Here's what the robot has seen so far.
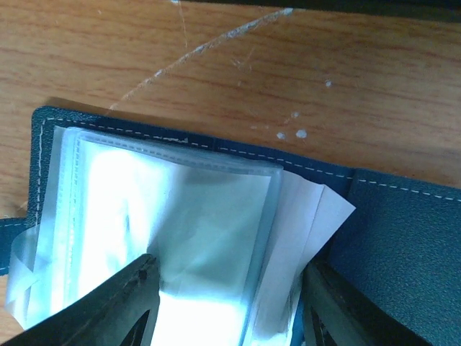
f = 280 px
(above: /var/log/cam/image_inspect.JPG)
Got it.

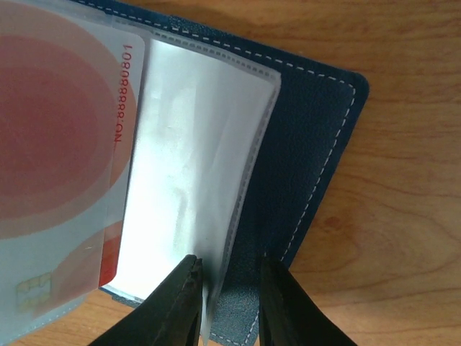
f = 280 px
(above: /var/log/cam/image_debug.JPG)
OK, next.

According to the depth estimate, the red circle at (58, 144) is 0.075 m from the camera.
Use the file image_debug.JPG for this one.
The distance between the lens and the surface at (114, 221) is 0.098 m.
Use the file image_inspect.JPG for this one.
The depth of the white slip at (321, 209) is 0.085 m.
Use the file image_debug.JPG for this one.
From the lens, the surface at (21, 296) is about 0.077 m away.
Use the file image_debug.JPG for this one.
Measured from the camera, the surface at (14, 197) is 0.069 m away.
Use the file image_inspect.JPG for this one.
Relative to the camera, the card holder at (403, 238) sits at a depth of 0.089 m.
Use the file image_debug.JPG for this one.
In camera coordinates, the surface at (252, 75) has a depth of 0.081 m.
